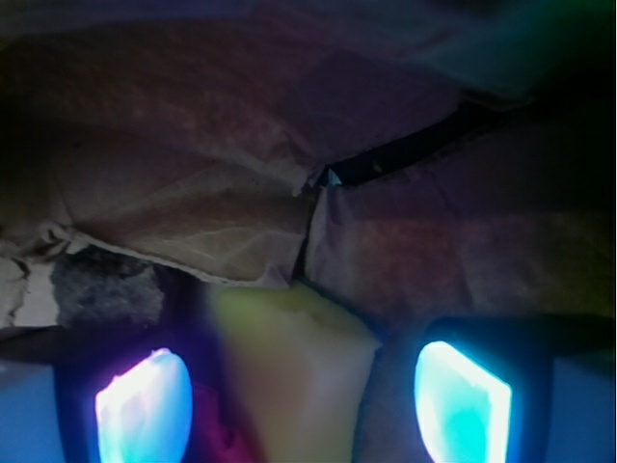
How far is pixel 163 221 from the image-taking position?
10.3cm

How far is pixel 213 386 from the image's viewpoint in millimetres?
101

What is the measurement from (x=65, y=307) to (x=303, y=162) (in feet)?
0.277

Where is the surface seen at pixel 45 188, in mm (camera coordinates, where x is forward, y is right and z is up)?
(108, -88, 17)

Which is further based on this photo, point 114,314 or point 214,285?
point 214,285

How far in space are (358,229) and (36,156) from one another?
12.1cm

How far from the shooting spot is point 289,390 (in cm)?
9.9

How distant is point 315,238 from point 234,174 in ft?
0.131

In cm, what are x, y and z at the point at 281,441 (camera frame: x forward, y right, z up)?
(9.5, -0.3, -6.3)

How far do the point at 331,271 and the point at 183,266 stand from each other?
0.054m

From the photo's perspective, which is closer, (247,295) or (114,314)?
(114,314)

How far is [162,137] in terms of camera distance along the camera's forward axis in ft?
0.388

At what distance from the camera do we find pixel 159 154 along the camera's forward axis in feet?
0.390

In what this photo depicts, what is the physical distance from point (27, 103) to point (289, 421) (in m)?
0.146

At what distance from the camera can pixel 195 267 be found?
84mm

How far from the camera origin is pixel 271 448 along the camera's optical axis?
95 mm

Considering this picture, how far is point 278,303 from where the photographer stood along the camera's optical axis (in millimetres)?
108

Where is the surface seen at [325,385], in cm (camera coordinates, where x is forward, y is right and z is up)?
(9.9, 1.0, -4.7)

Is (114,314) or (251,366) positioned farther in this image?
(251,366)

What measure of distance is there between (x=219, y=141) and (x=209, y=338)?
0.231 ft

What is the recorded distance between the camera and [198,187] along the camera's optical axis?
11.9cm
